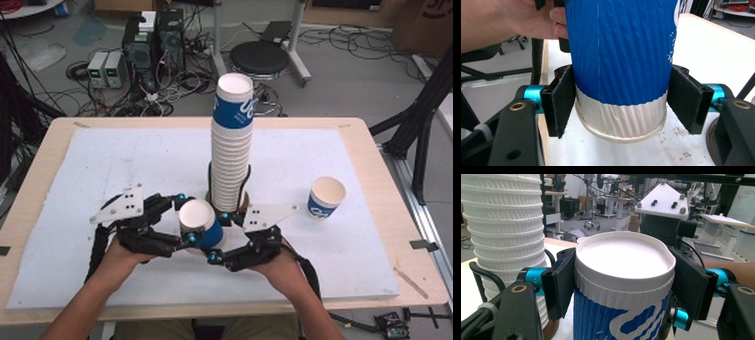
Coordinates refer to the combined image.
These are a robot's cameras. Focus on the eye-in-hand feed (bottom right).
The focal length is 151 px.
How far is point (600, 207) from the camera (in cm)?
440.0
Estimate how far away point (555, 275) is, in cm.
7.1
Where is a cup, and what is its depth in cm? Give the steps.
Pixel: (624, 260)
Endpoints: (575, 285), (671, 285)
Size in pixels = 671 − 575 = 96 px
Physical size ≈ 5.2 cm
Distance = focal length × physical size / size in pixels = 151 × 5.2 / 96 = 8.2 cm
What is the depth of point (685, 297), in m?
0.080
